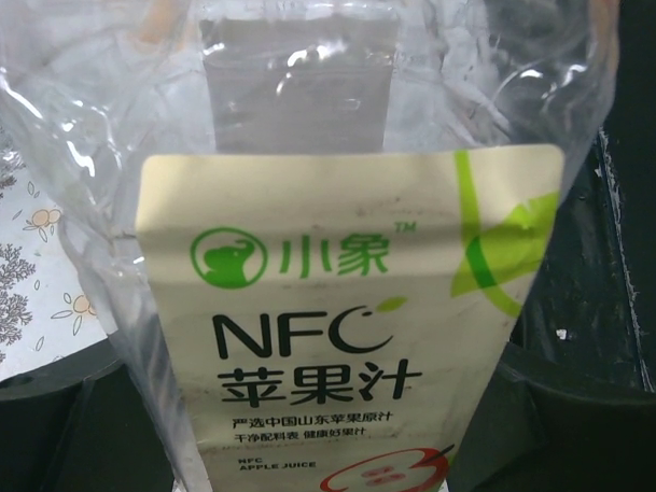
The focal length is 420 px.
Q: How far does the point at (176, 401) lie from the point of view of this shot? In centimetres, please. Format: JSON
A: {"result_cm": 6.9}
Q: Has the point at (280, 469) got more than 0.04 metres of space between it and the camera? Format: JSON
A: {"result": true}
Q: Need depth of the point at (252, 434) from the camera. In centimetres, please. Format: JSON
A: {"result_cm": 7.2}
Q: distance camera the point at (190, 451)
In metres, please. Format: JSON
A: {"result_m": 0.080}
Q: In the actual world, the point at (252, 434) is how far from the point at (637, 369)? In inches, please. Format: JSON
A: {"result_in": 9.3}
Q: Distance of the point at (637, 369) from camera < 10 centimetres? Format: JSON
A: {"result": false}
